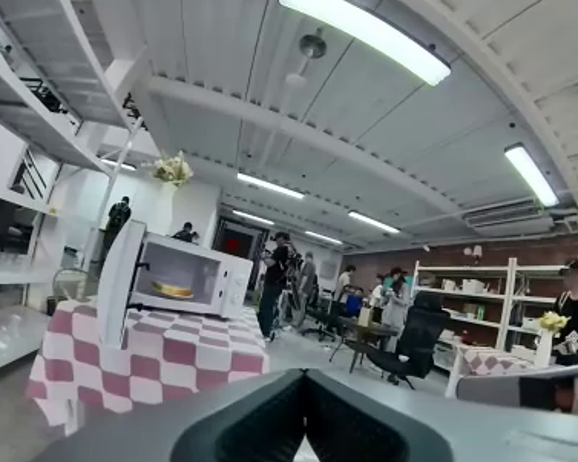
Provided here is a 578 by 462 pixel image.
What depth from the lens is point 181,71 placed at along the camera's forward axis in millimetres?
2366

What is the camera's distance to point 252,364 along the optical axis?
544 mm

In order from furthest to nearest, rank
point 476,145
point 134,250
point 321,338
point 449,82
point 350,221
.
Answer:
point 350,221 > point 321,338 > point 476,145 > point 449,82 > point 134,250

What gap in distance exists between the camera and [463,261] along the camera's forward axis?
3474 mm

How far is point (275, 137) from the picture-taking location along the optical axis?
3.27 meters

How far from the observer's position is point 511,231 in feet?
9.45

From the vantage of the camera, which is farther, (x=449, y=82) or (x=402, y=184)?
(x=402, y=184)

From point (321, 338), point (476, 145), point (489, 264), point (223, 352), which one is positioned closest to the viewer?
point (223, 352)

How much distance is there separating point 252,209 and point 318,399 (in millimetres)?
5035

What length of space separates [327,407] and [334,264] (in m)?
5.21

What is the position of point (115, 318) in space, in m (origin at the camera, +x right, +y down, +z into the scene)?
(-0.317, 0.149, 0.351)

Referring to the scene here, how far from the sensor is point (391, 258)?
4741 mm

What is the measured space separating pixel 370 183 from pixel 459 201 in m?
1.59

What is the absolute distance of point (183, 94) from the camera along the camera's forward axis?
2521mm

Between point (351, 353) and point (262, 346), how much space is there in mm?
3373

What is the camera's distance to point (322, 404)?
8.1 cm

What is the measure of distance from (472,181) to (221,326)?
3.65 m

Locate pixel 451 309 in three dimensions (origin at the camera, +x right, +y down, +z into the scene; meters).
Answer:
(2.904, 1.356, 3.402)

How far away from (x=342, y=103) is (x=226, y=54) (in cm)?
130.8

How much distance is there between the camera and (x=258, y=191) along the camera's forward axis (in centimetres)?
480.2

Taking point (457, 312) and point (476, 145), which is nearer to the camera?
point (476, 145)

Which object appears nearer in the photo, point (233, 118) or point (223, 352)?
point (223, 352)

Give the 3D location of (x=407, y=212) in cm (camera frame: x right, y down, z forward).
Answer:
(237.9, -41.4, 434.9)
